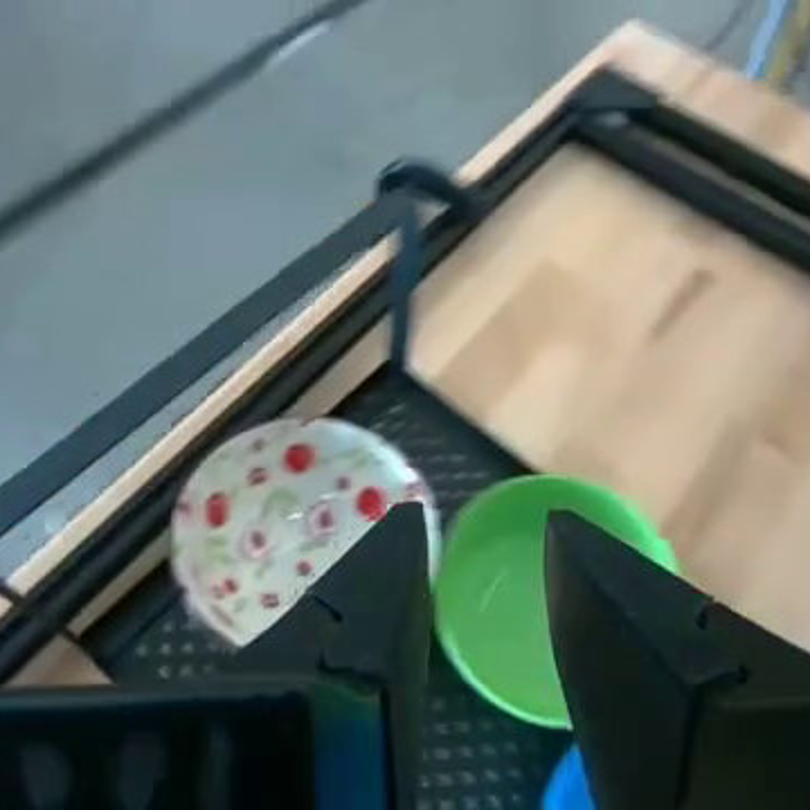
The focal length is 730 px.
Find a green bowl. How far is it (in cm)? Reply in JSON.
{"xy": [518, 606], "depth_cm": 38.3}
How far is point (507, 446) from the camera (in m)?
0.43
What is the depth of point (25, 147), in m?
1.71
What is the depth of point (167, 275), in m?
1.54
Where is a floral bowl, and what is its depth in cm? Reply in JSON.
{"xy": [277, 523], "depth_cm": 38.5}
